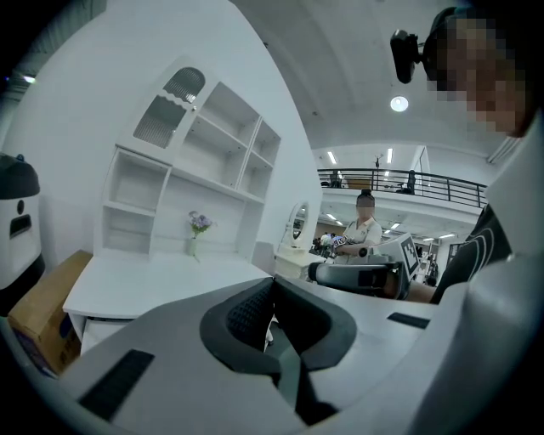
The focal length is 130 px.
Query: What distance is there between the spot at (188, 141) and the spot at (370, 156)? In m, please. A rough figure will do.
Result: Approximately 5.89 m.
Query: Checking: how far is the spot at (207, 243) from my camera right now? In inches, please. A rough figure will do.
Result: Depth: 39 in.
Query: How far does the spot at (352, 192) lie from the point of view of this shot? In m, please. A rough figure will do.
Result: Somewhere near 4.16 m.
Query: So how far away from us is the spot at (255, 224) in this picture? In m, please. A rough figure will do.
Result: About 1.11 m.
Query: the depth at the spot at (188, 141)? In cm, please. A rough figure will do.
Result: Close to 74 cm.
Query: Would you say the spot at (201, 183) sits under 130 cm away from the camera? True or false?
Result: true
